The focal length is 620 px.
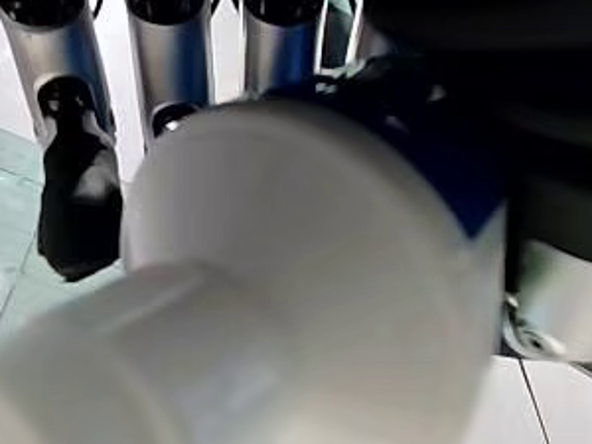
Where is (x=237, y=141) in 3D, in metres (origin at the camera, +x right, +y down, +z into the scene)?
(-0.007, -0.010, 0.073)

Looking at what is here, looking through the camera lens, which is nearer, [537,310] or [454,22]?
[454,22]

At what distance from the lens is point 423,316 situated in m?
0.073

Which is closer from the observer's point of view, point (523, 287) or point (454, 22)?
point (454, 22)

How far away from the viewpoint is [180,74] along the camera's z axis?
0.424ft

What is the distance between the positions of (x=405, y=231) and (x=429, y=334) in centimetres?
1.4

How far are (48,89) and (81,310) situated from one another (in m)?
0.093

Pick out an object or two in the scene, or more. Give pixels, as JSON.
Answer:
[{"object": "white cap", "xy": [198, 360]}]

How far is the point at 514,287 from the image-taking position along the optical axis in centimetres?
9.2

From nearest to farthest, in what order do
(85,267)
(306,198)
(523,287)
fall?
(306,198) → (523,287) → (85,267)

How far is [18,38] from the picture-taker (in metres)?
0.127

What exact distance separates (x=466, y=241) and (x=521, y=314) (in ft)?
0.095

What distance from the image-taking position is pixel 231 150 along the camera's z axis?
7.3 centimetres

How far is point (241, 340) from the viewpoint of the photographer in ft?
0.214

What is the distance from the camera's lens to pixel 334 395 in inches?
3.20

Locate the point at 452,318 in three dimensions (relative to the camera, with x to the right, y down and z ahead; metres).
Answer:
(0.018, 0.011, 0.073)

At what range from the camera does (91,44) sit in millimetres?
133

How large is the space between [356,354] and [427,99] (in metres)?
0.032
